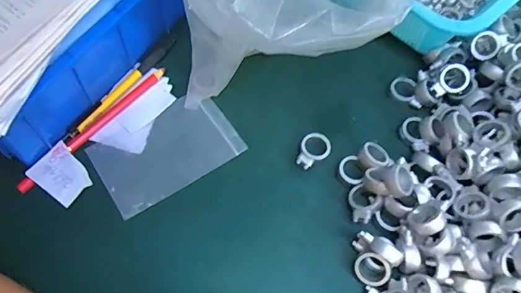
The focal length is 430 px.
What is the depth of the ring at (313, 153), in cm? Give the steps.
Edges: (295, 162), (329, 141)
Actual size parallel to the image plane ≈ 3.6 cm
Apparent size = √((329 − 295)² + (162 − 141)²) = 40 px
Depth = focal length × actual size ÷ apparent size = 430 × 3.6 ÷ 40 = 38.7 cm
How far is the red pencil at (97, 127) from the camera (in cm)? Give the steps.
Edges: (18, 190), (162, 69)
Actual size parallel to the image plane ≈ 17.6 cm
Apparent size = √((162 − 18)² + (190 − 69)²) = 188 px
Depth = focal length × actual size ÷ apparent size = 430 × 17.6 ÷ 188 = 40.3 cm
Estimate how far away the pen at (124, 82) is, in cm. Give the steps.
Edges: (69, 137), (174, 38)
Actual size parallel to the image plane ≈ 14.3 cm
Apparent size = √((174 − 69)² + (137 − 38)²) = 144 px
Depth = focal length × actual size ÷ apparent size = 430 × 14.3 ÷ 144 = 42.7 cm
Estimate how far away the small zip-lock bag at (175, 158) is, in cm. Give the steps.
Edges: (104, 185), (225, 116)
Actual size parallel to the image plane ≈ 12.8 cm
Apparent size = √((225 − 104)² + (185 − 116)²) = 139 px
Depth = focal length × actual size ÷ apparent size = 430 × 12.8 ÷ 139 = 39.6 cm
